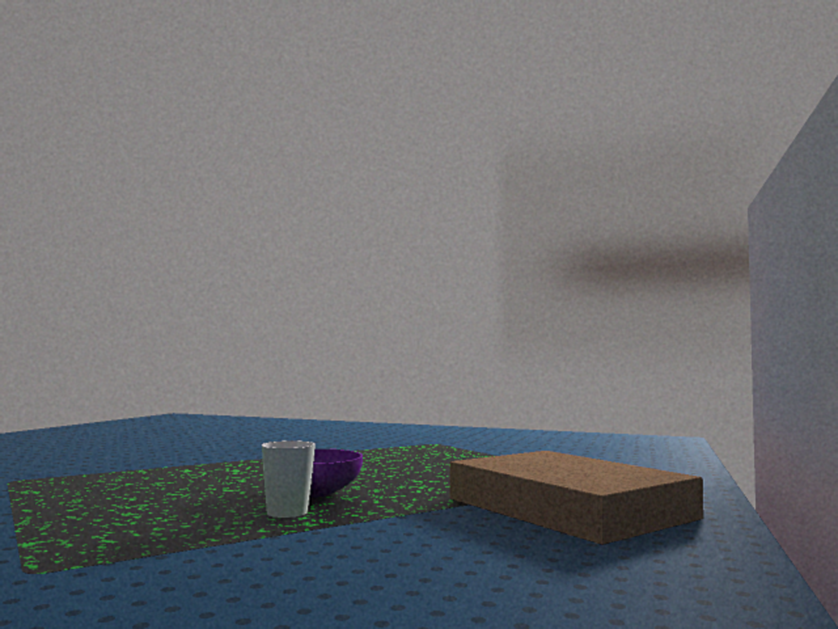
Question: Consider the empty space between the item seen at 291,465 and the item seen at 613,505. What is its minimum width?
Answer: About 14 cm

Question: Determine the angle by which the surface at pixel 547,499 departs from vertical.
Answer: About 0 degrees

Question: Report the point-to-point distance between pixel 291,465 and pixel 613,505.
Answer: About 28 cm

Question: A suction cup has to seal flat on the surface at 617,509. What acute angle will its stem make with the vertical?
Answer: About 90 degrees

